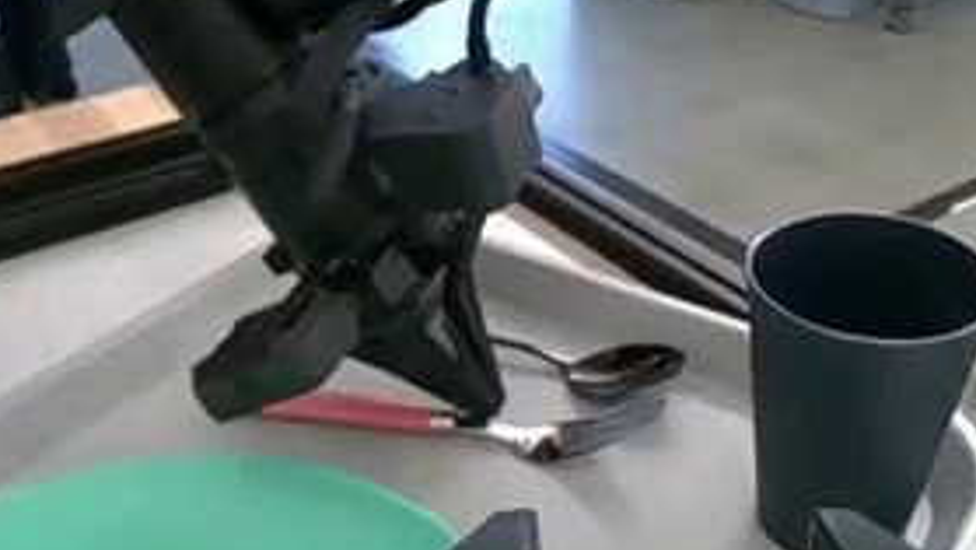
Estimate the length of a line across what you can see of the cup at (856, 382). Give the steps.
Physical size ≈ 6.8 cm
Endpoints: (755, 387), (971, 378)
Size in the image = √((971 − 755)² + (387 − 378)²) = 216 px
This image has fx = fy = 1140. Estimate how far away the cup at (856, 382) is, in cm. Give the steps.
Depth = focal length × physical size ÷ size in the image = 1140 × 6.8 ÷ 216 = 35.9 cm
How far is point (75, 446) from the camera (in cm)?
45.6
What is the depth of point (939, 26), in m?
3.219
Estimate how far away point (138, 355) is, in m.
0.488
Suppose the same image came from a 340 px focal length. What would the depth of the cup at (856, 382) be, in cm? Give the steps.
Depth = focal length × physical size ÷ size in the image = 340 × 6.8 ÷ 216 = 10.7 cm
